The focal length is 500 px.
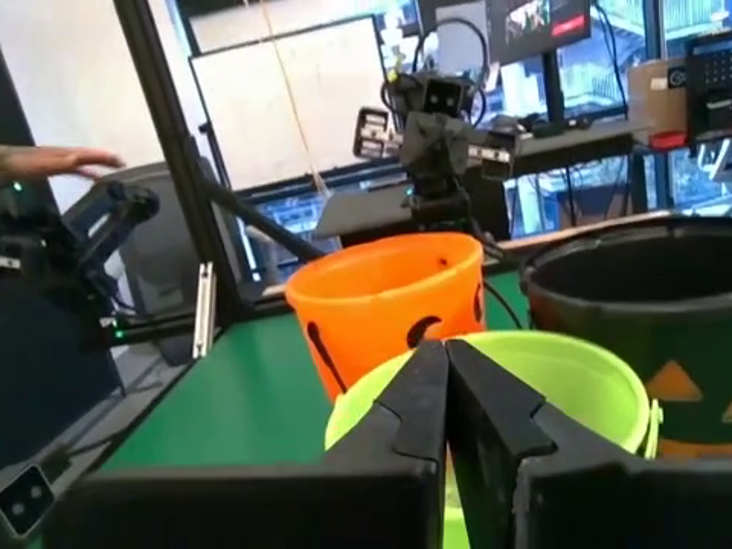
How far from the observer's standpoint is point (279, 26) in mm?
2559

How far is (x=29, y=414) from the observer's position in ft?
8.022

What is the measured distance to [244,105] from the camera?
2.666 m

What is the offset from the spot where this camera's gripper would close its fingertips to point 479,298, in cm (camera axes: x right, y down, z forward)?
(7.5, 0.0, 29.3)

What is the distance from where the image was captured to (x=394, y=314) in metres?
0.361

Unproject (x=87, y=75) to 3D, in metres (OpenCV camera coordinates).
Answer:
(-1.511, -1.086, 2.800)

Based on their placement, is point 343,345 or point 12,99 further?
point 12,99

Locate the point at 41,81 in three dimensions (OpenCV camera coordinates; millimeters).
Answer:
(-1712, -1024, 2740)

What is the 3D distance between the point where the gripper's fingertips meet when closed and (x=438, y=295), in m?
0.258

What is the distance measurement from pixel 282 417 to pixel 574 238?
1.035 feet

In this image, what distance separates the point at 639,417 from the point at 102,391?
314.4 cm

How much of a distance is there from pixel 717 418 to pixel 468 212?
0.503m

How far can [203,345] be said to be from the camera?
0.718 m

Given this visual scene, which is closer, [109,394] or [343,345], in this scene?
[343,345]

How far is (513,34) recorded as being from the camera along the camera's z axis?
1.359 m

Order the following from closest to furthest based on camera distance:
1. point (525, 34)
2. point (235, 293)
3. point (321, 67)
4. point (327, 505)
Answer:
1. point (327, 505)
2. point (235, 293)
3. point (525, 34)
4. point (321, 67)

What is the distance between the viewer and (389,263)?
494 mm

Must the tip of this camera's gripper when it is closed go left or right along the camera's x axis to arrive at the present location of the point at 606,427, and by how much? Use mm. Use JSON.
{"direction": "right", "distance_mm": 100}

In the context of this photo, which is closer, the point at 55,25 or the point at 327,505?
the point at 327,505

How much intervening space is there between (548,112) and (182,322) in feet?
3.961

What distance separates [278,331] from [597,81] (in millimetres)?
2919

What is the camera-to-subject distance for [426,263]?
0.483 m

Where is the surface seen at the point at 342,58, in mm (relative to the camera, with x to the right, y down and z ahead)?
(-115, -1095, 2526)

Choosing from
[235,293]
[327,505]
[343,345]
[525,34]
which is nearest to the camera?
[327,505]

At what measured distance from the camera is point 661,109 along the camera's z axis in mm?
2307

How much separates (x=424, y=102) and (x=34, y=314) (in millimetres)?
2651

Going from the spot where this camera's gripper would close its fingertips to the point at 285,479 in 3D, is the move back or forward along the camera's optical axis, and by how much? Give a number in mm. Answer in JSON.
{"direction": "back", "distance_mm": 73}
